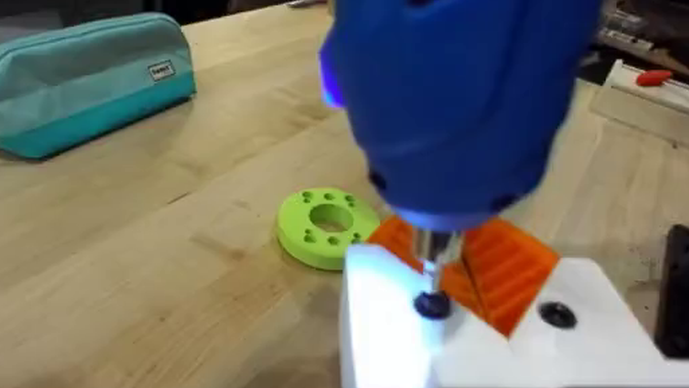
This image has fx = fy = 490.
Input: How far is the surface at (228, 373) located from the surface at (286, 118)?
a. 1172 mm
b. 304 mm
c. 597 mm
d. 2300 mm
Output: b. 304 mm
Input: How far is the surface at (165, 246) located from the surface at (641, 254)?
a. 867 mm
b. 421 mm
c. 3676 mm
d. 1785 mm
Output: b. 421 mm
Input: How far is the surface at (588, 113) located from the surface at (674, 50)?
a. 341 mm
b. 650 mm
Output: b. 650 mm
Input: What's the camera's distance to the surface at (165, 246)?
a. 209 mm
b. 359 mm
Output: b. 359 mm
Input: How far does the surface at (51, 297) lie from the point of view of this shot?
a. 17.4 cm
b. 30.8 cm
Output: b. 30.8 cm
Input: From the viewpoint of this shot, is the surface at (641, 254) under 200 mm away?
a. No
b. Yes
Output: a. No
